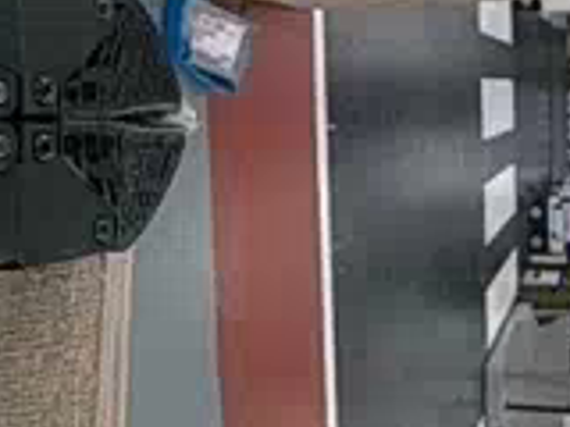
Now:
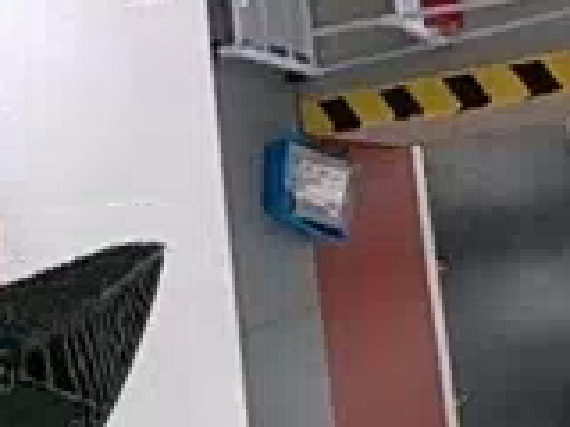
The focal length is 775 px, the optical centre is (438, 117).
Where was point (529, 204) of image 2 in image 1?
[428, 76]
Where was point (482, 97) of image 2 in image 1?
out of view
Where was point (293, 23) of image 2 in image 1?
out of view
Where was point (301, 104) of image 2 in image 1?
out of view
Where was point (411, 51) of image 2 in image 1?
out of view
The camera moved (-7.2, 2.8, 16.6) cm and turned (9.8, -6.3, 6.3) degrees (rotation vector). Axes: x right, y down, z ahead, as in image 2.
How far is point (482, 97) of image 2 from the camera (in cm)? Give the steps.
In image 1: out of view, so can't triangulate
Depth by eye ≈ 204.3 cm
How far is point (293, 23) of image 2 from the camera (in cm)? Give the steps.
In image 1: out of view, so can't triangulate
Depth by eye ≈ 210.3 cm
